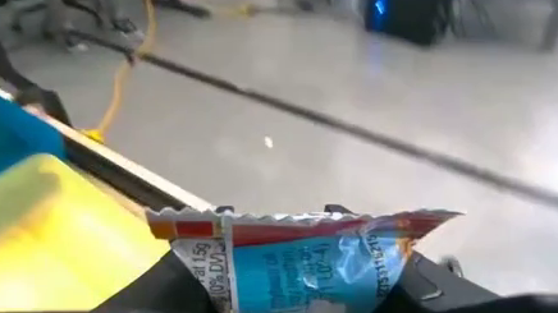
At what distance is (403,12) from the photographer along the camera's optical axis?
2.544m

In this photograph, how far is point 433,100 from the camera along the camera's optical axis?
2.117m

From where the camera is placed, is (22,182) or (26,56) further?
(26,56)

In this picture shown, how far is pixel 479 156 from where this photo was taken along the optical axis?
1.786 meters

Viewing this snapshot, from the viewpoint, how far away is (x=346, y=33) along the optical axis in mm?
2735

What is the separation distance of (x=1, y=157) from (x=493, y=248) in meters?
1.435

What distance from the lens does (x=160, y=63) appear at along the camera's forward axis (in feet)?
8.144

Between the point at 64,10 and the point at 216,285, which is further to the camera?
the point at 64,10

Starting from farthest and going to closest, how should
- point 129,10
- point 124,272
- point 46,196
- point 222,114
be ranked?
point 129,10, point 222,114, point 46,196, point 124,272

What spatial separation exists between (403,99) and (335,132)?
0.455m

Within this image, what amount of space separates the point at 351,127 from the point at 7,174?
1687 millimetres

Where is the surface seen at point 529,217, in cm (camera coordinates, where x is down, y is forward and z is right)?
(21.4, 152.5, 86.8)

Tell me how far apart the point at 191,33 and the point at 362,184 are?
1770mm

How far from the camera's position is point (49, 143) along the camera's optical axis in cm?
45.5

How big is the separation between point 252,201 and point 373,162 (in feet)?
1.762

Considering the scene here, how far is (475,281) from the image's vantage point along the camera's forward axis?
4.372 feet

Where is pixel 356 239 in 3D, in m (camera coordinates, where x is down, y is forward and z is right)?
(0.013, 0.067, 0.012)

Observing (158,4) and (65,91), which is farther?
(158,4)

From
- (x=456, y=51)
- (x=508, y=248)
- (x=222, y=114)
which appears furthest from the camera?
(x=456, y=51)

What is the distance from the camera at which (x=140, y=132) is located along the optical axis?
6.360ft

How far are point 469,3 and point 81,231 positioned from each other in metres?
2.855

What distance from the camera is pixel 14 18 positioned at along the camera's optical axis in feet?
9.062

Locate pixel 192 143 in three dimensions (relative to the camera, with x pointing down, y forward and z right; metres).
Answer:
(-0.059, 1.867, -0.398)
